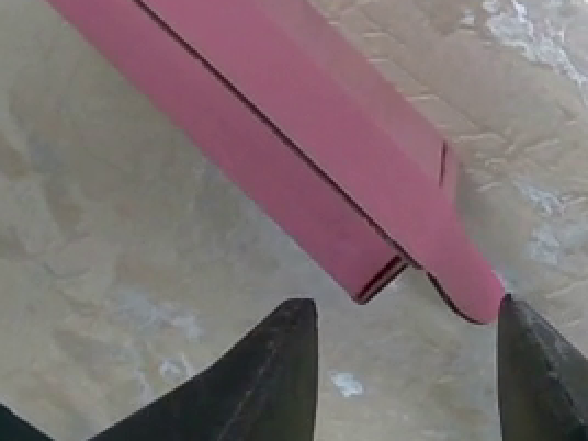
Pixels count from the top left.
The distance from the camera to the point at (16, 385) is 28cm.
When the point at (209, 332) and the point at (266, 336) are compared by camera distance, the farther is the point at (209, 332).
Between the point at (7, 161) and the point at (266, 336), the distance is 16cm.
In camera coordinates, the point at (104, 176) has a depth of 26cm.
